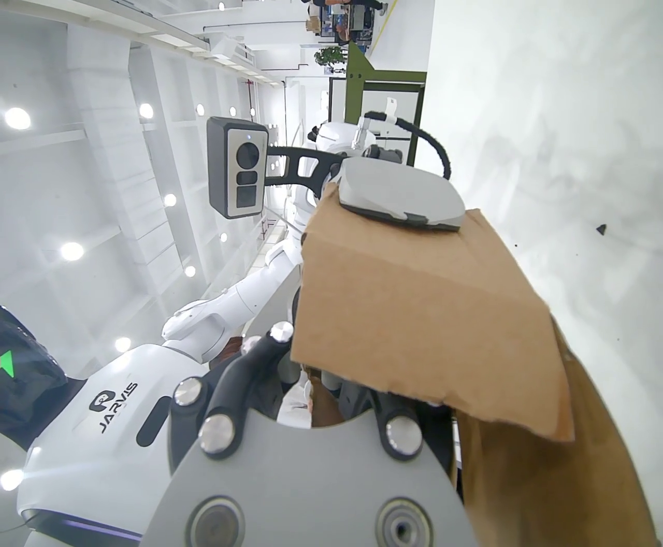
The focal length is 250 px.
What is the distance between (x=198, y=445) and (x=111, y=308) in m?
4.769

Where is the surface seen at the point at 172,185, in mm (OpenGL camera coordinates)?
(-2651, 1291, -4092)

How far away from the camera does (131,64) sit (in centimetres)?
331.4

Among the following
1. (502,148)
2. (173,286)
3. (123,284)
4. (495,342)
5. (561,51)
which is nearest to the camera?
(495,342)

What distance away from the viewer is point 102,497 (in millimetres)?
251

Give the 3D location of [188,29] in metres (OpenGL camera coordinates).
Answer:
(-2.068, 3.449, -3.345)

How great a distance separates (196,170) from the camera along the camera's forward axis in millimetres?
4428

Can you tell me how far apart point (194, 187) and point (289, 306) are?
5.149m

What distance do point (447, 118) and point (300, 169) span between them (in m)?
0.308

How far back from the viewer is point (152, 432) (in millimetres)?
313

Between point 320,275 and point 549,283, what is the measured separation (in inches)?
9.58

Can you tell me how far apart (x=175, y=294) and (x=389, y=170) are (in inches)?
201.01

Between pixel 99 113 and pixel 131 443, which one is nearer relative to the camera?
pixel 131 443

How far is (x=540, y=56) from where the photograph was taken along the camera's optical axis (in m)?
0.201

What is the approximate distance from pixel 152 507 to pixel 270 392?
0.382 m

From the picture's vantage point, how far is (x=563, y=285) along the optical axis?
0.192 metres

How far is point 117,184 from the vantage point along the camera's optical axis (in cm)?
325.5

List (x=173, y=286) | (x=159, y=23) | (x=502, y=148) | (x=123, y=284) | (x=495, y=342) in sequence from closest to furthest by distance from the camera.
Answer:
(x=495, y=342) → (x=502, y=148) → (x=159, y=23) → (x=123, y=284) → (x=173, y=286)

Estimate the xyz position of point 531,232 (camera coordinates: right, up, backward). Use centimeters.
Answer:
(19.8, 2.8, -22.9)

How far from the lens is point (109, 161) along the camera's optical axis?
10.229ft

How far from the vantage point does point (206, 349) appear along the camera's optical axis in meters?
0.540

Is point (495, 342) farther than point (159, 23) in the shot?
No

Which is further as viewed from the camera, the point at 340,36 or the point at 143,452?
the point at 340,36
